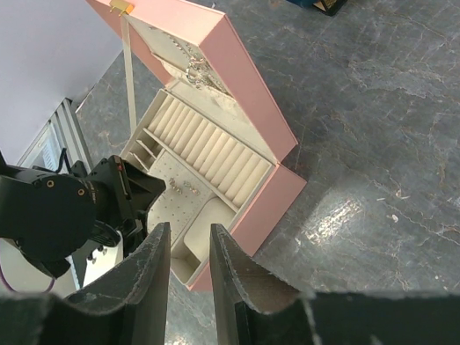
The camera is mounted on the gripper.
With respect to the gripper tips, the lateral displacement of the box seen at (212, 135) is 2.6 cm right.
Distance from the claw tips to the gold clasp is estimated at 23.1 cm.
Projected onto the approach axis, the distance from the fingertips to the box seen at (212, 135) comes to 24.2 cm.
